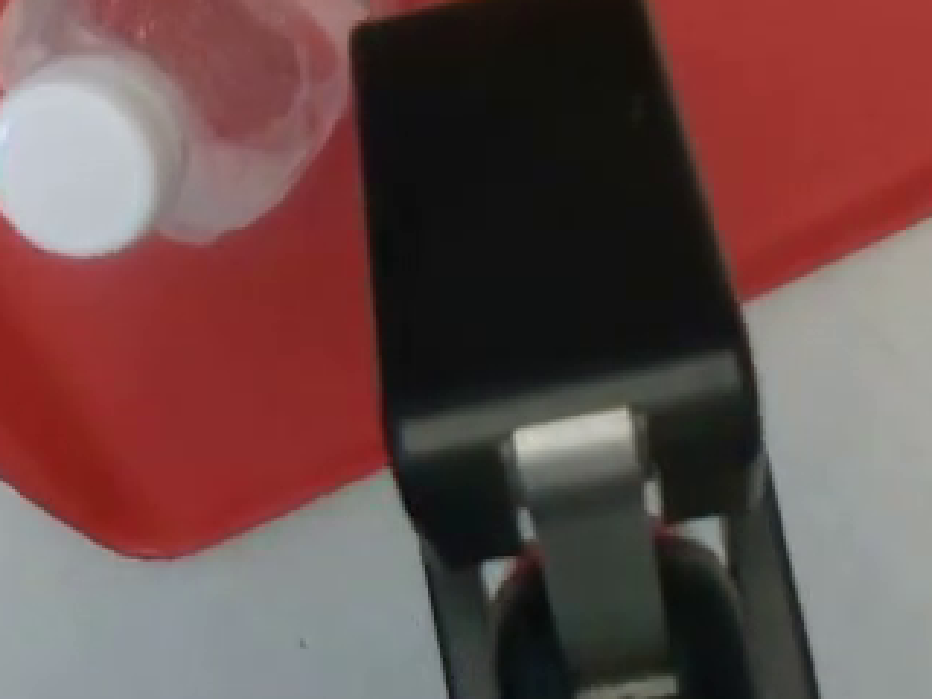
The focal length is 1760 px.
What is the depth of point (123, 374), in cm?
57.1
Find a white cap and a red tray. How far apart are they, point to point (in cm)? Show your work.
White cap: at (85, 147), depth: about 30.0 cm
Red tray: at (901, 30), depth: about 47.9 cm
Gap in the image plane: about 20.6 cm
Depth gap = 47.9 - 30.0 = 17.9 cm
Straight-line distance = sqrt(gap in the image plane^2 + depth gap^2) = sqrt(20.6^2 + 17.9^2) = 27.3 cm
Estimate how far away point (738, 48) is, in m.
0.489
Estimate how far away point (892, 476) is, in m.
0.547
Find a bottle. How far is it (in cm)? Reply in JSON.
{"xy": [167, 59], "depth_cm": 33.1}
